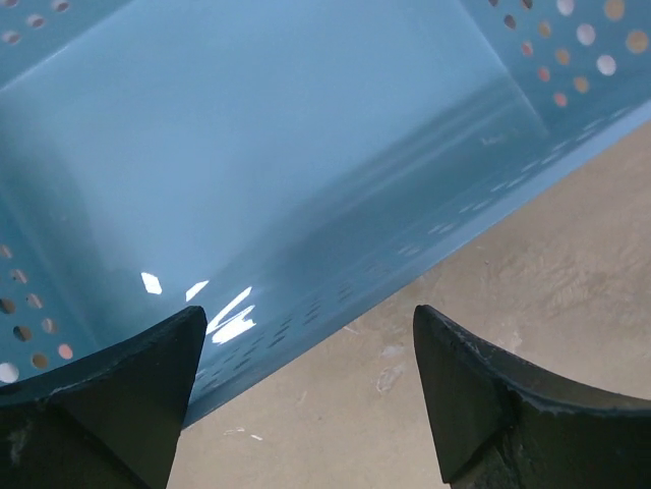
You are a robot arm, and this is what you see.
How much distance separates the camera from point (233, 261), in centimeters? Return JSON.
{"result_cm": 29.8}
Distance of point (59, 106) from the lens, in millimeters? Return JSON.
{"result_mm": 295}
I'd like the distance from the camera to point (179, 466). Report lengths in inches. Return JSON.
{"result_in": 12.5}
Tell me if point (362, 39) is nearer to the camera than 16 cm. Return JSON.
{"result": false}
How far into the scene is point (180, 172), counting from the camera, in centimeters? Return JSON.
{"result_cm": 29.6}
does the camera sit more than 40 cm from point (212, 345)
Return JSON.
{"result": false}
